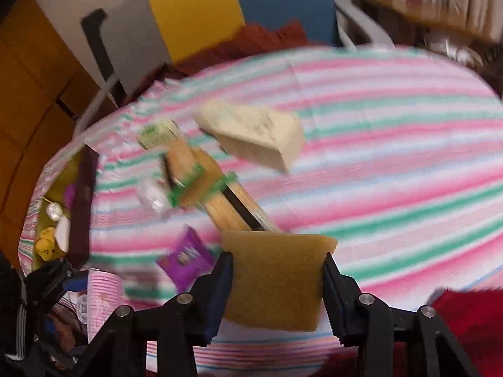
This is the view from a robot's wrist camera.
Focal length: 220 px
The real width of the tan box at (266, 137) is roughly 6.6 cm.
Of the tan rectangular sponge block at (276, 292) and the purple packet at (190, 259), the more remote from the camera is the purple packet.
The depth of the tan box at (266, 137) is 22.3 cm.
